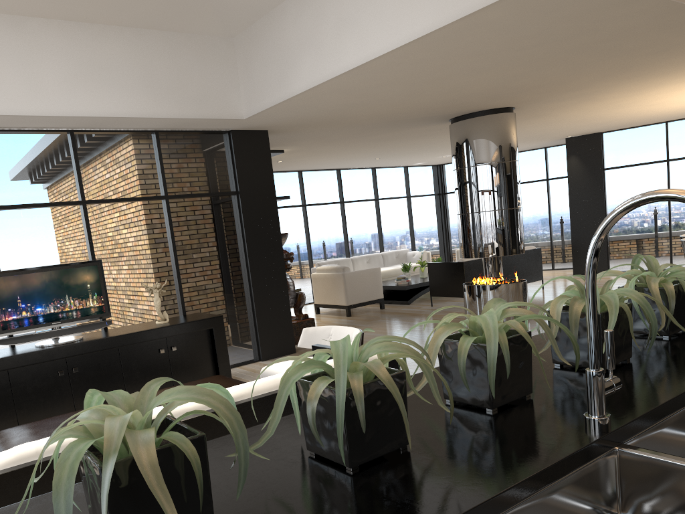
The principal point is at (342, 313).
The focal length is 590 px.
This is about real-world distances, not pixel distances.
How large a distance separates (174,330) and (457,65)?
11.7ft

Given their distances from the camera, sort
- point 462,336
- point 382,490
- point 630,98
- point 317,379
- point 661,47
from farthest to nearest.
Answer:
point 630,98 > point 661,47 > point 462,336 > point 317,379 > point 382,490

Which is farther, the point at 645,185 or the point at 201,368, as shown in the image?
the point at 645,185

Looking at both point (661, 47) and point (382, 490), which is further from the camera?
point (661, 47)

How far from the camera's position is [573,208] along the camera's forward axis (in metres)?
11.8

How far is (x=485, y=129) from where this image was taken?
743 cm

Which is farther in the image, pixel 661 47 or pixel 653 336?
pixel 661 47

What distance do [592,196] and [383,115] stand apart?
6.40 metres

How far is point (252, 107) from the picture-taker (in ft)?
20.0

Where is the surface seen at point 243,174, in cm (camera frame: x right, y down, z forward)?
(-116, -162, 689)

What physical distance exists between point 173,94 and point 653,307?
17.3 feet

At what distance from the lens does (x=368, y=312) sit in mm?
10146

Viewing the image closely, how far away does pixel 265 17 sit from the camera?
561 centimetres

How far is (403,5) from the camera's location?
4.20 meters

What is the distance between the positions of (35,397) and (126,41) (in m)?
3.36

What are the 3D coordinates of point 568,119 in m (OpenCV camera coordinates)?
(3.49, -2.99, 9.09)

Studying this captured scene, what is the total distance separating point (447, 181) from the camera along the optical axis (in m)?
14.4

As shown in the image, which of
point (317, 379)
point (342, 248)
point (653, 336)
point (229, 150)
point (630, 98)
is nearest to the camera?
point (317, 379)

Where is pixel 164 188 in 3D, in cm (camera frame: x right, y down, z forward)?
(-193, -136, 639)

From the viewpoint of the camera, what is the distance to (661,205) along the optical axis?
11.1 metres

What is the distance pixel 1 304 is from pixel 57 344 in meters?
0.57

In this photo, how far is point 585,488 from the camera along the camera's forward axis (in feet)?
3.35

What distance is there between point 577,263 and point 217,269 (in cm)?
806
